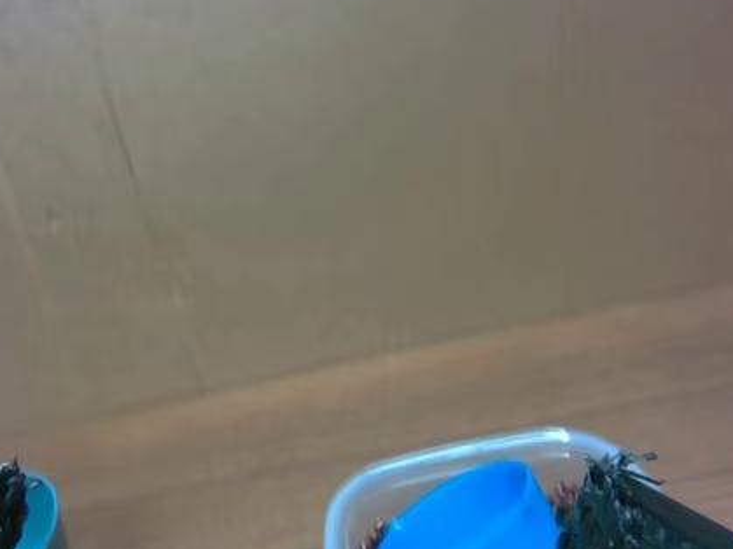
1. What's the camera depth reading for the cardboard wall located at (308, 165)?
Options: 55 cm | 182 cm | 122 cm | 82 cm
55 cm
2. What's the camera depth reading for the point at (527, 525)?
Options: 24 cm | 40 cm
24 cm
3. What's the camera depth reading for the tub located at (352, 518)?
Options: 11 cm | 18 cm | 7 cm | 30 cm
30 cm
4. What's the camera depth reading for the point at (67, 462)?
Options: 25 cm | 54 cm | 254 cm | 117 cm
54 cm
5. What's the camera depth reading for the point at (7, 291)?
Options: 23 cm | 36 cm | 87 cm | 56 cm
56 cm
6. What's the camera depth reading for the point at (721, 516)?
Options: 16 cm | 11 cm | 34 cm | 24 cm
34 cm
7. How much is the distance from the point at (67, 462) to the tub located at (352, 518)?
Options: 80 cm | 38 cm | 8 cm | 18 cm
38 cm
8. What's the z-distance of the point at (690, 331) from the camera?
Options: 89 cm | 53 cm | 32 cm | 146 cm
53 cm
